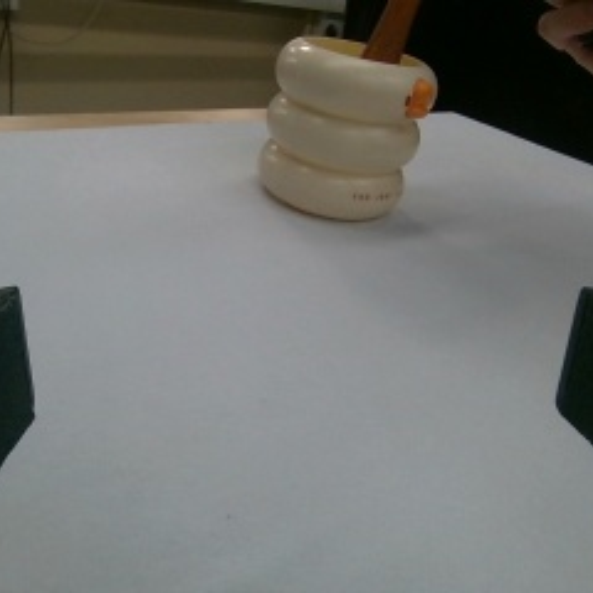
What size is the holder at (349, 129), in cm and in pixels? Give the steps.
True size ~ 11.3 cm
Edge pixels: (321, 217), (365, 44)
Size in the image = sqrt((365 - 321)**2 + (217 - 44)**2) = 179 px
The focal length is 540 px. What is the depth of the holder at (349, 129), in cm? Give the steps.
Distance = focal length * true size / size in the image = 540 * 11.3 / 179 = 34.1 cm
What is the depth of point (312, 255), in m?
0.315
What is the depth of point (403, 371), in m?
0.239
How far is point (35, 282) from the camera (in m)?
0.251
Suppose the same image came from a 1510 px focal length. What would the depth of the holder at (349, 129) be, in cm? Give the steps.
Distance = focal length * true size / size in the image = 1510 * 11.3 / 179 = 95.3 cm
